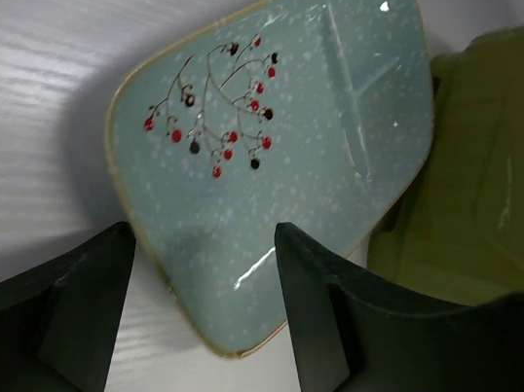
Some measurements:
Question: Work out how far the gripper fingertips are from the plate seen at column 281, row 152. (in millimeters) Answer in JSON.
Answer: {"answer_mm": 62}

